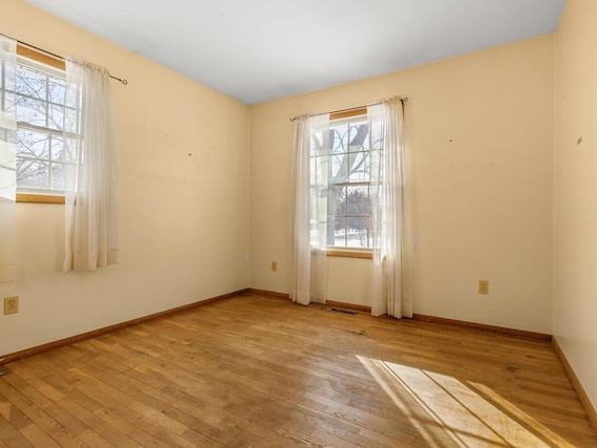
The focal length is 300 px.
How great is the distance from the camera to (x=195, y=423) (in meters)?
1.48

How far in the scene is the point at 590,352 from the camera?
4.93 ft

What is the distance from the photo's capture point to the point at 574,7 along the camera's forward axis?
6.02ft

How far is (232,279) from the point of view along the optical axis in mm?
3966

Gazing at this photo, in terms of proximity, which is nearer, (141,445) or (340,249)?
(141,445)

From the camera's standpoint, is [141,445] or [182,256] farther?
[182,256]

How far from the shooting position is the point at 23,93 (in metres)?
2.26

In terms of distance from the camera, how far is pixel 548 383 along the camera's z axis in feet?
5.71

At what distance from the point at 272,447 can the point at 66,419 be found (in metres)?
1.07

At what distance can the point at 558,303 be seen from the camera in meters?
2.19

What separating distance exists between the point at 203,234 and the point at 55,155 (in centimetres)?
155

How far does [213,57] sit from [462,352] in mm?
3416

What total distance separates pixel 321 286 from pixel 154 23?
2967 millimetres

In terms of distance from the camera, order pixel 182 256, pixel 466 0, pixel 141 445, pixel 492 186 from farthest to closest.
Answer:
pixel 182 256 → pixel 492 186 → pixel 466 0 → pixel 141 445

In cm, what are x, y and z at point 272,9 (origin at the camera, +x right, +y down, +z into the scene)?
(-19, -161, 224)

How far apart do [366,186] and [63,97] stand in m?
2.84

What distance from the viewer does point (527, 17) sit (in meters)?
2.17

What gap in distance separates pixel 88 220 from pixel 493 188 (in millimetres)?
3434

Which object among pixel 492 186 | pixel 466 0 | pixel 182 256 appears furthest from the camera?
pixel 182 256

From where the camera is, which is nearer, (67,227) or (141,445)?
(141,445)

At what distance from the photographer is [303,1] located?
7.02 feet

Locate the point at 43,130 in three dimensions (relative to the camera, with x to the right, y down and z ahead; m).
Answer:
(-1.94, -0.71, 2.36)

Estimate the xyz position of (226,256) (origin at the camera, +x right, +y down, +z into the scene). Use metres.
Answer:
(-0.93, 0.42, 3.88)
